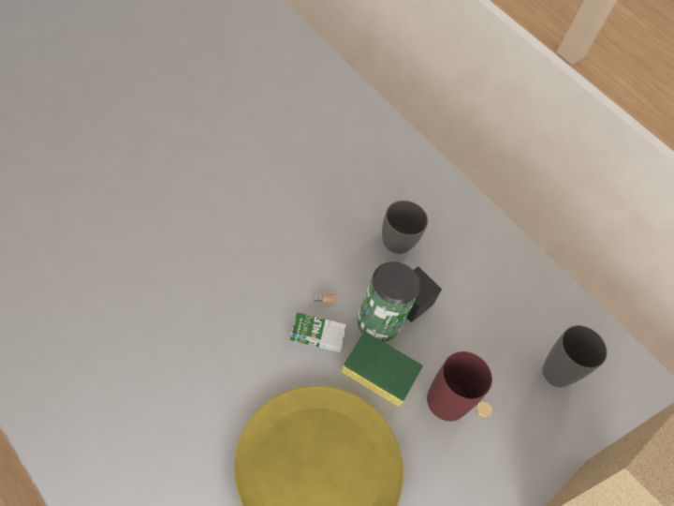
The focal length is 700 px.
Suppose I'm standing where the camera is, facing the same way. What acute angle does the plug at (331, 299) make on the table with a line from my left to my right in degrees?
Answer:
7
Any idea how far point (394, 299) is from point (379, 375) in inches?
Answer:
5
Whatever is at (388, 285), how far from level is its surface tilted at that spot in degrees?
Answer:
0
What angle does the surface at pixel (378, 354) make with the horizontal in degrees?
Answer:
0
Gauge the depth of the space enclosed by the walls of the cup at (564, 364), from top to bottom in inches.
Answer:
3
